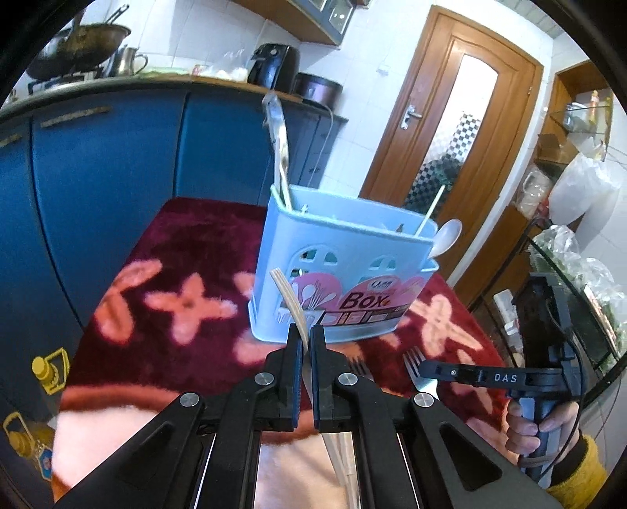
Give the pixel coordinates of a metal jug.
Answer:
(131, 60)

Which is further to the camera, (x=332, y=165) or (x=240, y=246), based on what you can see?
(x=332, y=165)

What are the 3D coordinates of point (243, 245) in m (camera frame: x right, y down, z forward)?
(-0.098, -0.033, 0.353)

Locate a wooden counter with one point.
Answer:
(164, 78)

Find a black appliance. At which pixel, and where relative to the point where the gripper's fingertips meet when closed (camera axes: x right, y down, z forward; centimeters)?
(272,65), offset (-16.9, -97.5, 68.8)

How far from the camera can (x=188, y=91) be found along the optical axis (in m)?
0.410

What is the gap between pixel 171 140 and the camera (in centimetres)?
46.2

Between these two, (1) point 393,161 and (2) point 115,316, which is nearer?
(2) point 115,316

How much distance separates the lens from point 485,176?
117.5 cm

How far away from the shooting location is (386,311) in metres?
0.257

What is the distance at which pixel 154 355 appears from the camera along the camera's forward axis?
173 mm

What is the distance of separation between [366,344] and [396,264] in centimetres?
10.8

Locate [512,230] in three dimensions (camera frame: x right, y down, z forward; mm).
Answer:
(1121, -205, 969)

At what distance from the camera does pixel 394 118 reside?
126.1 centimetres

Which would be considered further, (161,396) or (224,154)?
(224,154)

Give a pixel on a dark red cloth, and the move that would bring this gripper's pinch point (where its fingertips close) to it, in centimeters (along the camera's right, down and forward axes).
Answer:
[204, 243], offset (-15.1, -7.1, 19.8)

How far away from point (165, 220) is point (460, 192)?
161.8 centimetres

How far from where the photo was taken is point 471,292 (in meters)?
1.221

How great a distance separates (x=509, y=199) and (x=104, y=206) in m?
1.873

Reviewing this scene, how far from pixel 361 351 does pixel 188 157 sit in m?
0.621

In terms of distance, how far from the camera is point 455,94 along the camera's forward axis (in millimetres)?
1011
